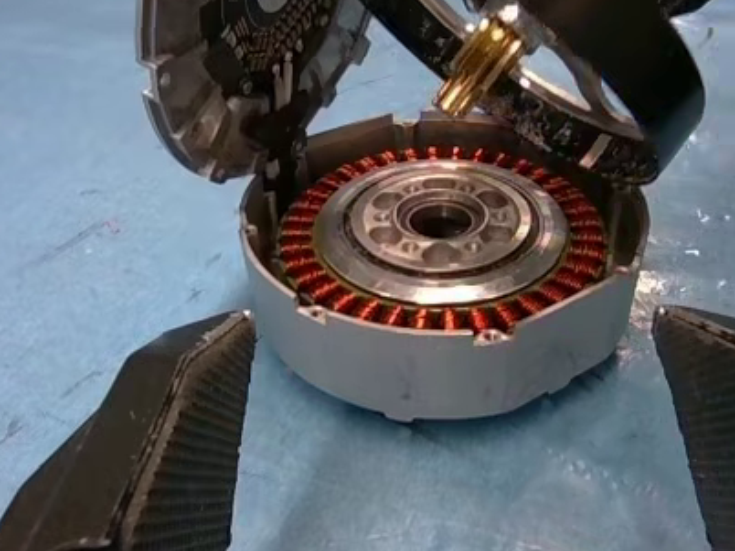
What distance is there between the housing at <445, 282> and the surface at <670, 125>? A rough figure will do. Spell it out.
Five centimetres.
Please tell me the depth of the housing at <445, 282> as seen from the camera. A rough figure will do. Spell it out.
Fifteen centimetres.
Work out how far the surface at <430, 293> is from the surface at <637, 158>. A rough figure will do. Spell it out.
Five centimetres.
